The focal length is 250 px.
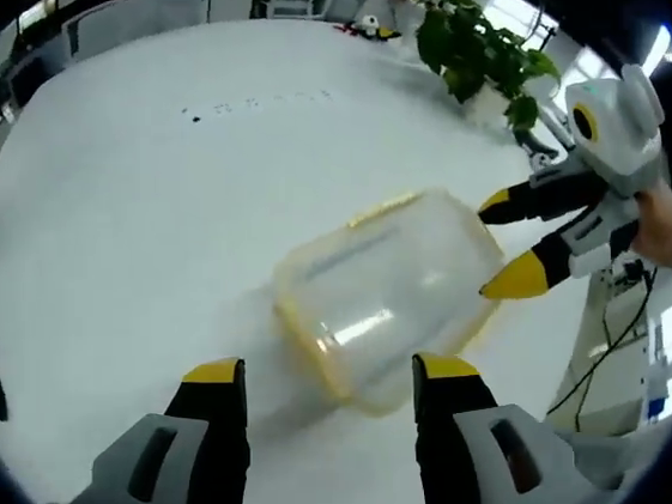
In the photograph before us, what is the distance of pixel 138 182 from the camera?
200 millimetres

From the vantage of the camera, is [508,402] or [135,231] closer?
[135,231]

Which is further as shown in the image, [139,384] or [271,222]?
[271,222]

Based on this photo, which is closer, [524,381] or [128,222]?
[128,222]

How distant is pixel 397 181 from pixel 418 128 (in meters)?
0.164

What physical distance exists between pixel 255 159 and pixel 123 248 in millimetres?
166

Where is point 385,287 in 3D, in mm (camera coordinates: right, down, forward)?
(45, 33, 228)

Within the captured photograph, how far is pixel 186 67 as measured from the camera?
0.316 meters

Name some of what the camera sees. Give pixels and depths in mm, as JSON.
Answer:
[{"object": "white round table", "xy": [120, 229], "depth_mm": 175}, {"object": "green plant", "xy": [482, 59], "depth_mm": 338}]

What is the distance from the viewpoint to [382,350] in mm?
201

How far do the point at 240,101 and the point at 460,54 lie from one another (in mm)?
455

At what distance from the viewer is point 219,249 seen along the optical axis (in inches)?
7.86

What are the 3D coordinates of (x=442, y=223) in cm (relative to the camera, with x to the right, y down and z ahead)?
(12.9, -3.4, 28.9)

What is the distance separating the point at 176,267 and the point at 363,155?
0.249 metres

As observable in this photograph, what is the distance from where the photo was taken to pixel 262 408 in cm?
15.5

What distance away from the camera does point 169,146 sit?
0.755 ft

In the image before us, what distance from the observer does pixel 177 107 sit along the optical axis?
0.859 feet

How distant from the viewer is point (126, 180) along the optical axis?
0.642 ft
